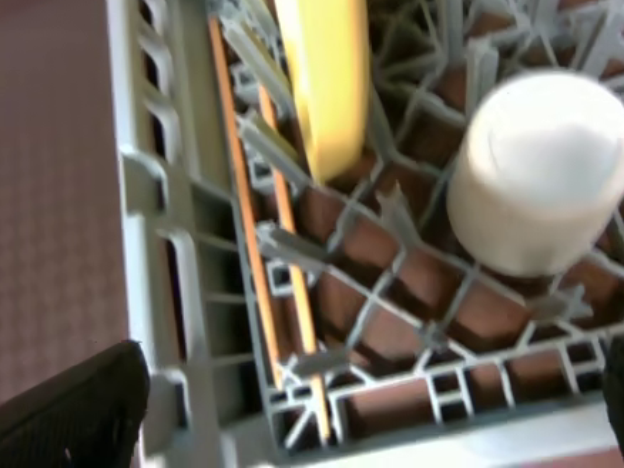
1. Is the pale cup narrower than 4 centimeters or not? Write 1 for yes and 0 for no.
0
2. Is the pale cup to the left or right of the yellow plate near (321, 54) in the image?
right
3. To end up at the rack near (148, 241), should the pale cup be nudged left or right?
left
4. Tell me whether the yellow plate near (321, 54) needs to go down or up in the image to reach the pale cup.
down
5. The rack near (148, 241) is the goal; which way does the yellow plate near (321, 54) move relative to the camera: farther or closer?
farther
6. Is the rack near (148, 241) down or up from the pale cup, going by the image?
down
